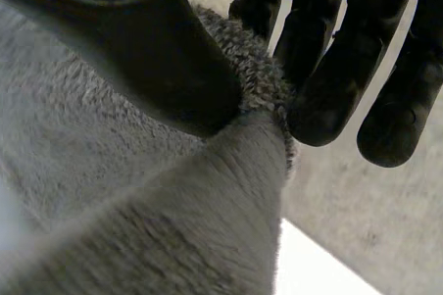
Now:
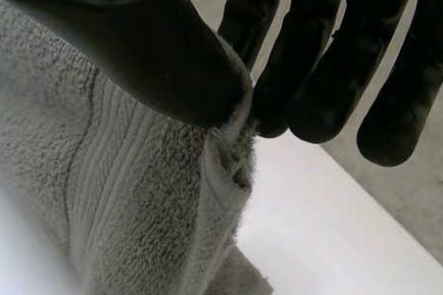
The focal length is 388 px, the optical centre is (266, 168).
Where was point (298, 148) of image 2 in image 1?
[329, 277]
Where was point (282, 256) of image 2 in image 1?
out of view
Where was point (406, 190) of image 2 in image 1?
out of view
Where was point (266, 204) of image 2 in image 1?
out of view
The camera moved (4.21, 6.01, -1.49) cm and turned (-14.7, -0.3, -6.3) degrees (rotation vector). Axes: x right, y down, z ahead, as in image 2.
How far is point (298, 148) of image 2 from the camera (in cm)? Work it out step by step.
Match in image 1: (329, 277)
Lens distortion: small
Corrected for the turn = (329, 277) rotated by (14.7, 0.3, 6.3) degrees = (322, 181)
Disparity in y = 181 - 148 = 33 px
Pixels from centre = 181 - 168 = 13 px
Depth = (focal length · move down - pixels from centre · move ahead) / disparity = (388 · 6.01 - 13 · (-1.49)) / 33 = (2331.88 - (-19.37)) / 33 = 2351.25 / 33 = 71.2 cm
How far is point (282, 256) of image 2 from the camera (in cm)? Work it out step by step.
Match in image 1: out of view, so can't triangulate
Depth by eye ≈ 49.4 cm
